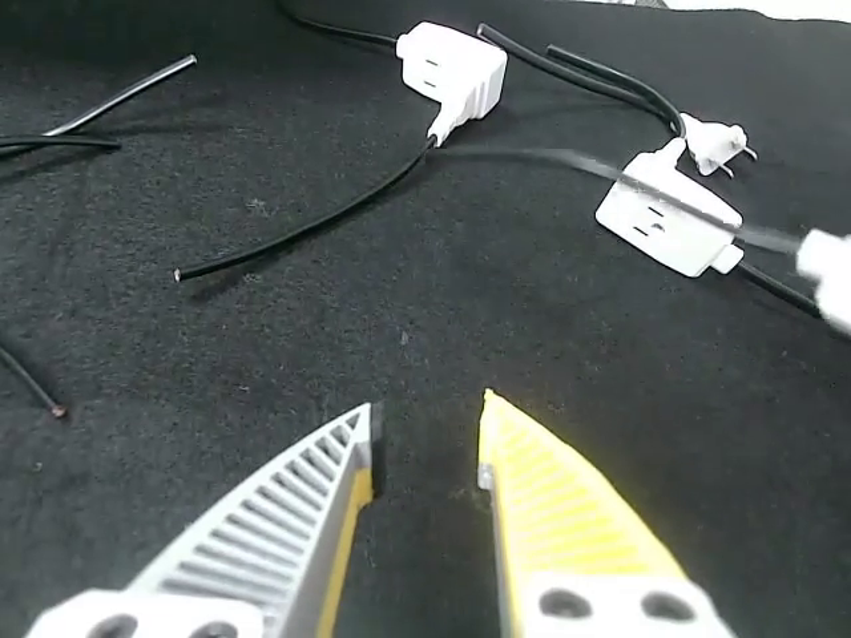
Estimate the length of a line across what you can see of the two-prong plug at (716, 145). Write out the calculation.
Real span ≈ 2.4 cm
Endpoints: (711, 174), (721, 123)
Span in the image = √((721 - 711)² + (174 - 123)²) = 52 px
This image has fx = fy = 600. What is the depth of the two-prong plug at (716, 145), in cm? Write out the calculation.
Depth = focal length × real span / span in the image = 600 × 2.4 / 52 = 27.7 cm
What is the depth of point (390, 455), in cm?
18.7
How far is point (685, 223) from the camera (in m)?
0.236
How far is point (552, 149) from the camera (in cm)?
28.7
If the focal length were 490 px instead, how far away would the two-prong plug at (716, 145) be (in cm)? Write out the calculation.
Depth = focal length × real span / span in the image = 490 × 2.4 / 52 = 22.6 cm
